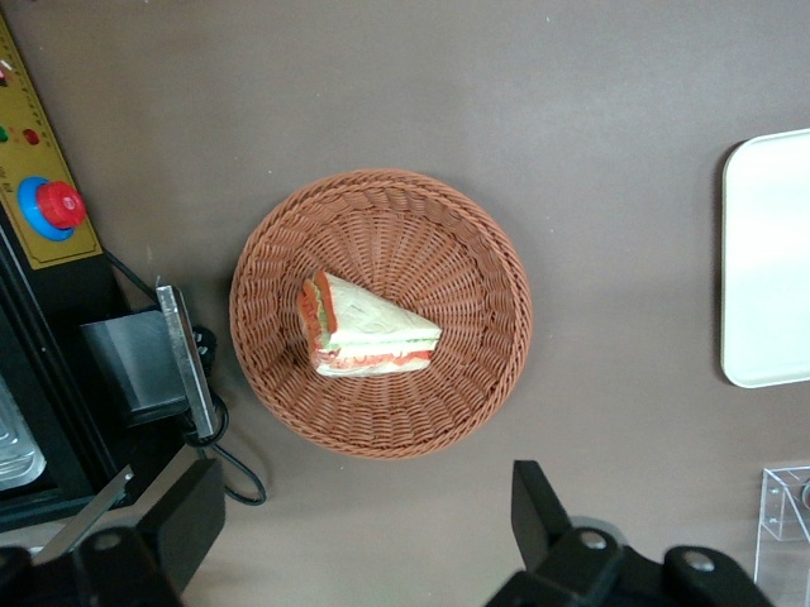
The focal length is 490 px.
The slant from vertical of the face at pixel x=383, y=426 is 34 degrees.
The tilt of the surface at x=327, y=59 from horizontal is 0 degrees.
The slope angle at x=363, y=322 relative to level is 76 degrees.
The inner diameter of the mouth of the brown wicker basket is 27.5 centimeters.
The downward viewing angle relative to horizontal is 75 degrees.
